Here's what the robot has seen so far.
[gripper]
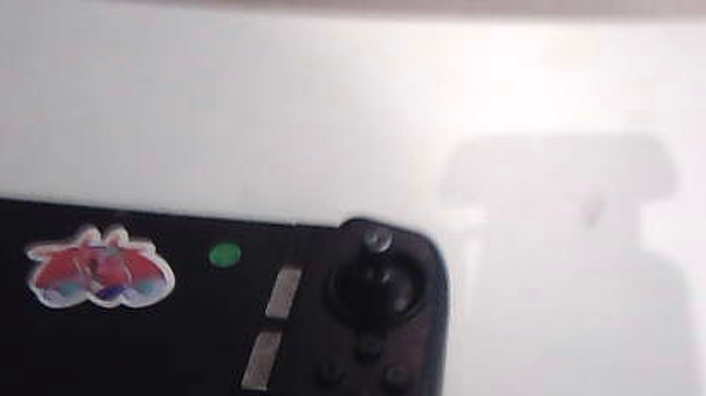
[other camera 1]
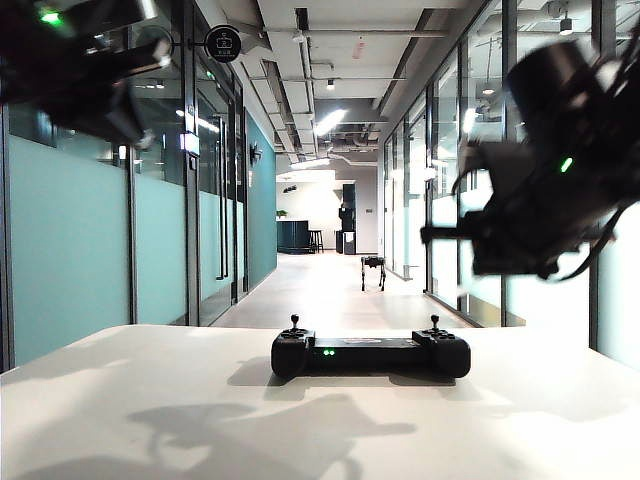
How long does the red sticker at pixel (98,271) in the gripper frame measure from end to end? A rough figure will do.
Looks like 4 cm.
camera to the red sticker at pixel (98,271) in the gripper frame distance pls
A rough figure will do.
25 cm.
